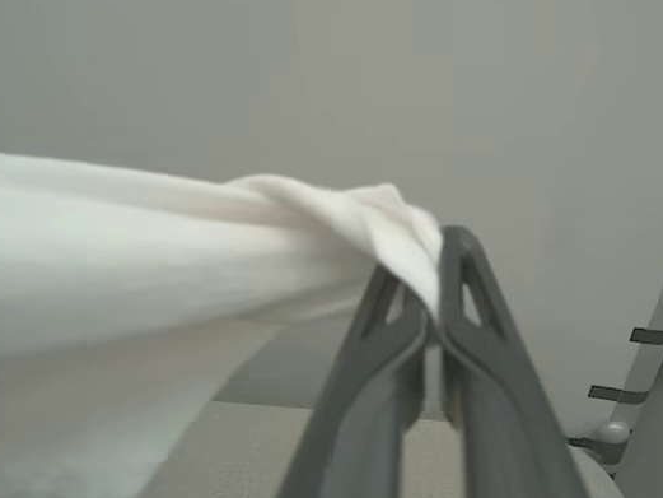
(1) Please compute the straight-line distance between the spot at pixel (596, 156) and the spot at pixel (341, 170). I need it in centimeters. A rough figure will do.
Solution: The direct distance between the spot at pixel (596, 156) and the spot at pixel (341, 170) works out to 25 centimeters.
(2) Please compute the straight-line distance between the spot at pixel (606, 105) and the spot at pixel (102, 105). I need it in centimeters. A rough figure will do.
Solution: The direct distance between the spot at pixel (606, 105) and the spot at pixel (102, 105) works out to 48 centimeters.
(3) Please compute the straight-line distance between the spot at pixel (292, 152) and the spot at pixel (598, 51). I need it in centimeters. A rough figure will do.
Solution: The direct distance between the spot at pixel (292, 152) and the spot at pixel (598, 51) works out to 30 centimeters.
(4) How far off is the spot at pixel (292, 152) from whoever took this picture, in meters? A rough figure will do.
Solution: The spot at pixel (292, 152) sits 0.62 meters from the camera.
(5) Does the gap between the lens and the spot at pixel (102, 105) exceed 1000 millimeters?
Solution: nope
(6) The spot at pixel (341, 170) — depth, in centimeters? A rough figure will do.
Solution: From the lens, the spot at pixel (341, 170) is about 62 centimeters away.
